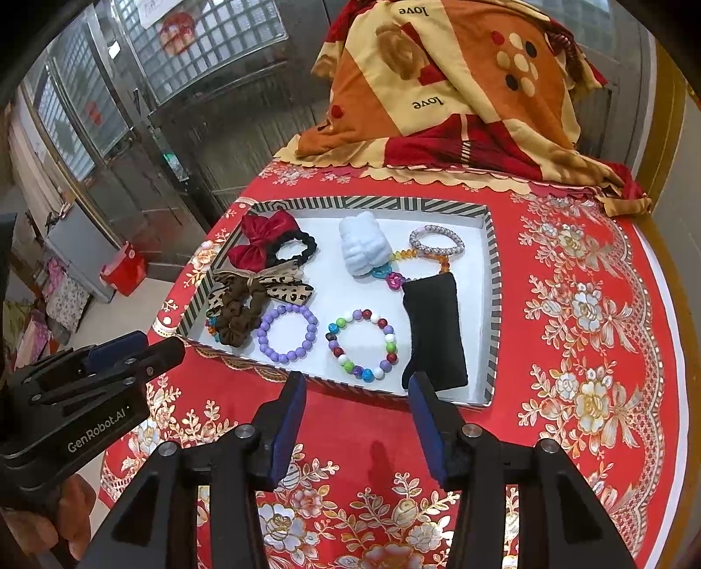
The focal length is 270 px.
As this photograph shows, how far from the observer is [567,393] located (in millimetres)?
185

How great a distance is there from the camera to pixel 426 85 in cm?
36.7

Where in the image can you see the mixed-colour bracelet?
(362, 344)

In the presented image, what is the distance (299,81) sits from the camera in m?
0.537

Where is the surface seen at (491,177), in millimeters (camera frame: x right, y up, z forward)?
(225, 217, 358)

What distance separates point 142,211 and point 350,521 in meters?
1.906

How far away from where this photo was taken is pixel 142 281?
184.6 centimetres

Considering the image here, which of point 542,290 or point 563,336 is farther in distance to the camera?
point 542,290

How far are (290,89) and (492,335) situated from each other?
31.60 inches

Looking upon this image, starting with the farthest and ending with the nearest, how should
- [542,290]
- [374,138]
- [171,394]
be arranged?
[374,138] > [171,394] > [542,290]

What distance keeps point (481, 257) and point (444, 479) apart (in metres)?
0.268

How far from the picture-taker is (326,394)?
238 millimetres

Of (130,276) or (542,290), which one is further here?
(130,276)

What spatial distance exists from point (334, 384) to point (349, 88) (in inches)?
20.84

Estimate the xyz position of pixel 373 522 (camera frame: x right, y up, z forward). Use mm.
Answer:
(16, -172, 170)

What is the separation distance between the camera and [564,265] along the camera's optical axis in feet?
0.837

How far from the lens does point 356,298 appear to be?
11.16 inches

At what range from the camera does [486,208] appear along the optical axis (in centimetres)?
27.1
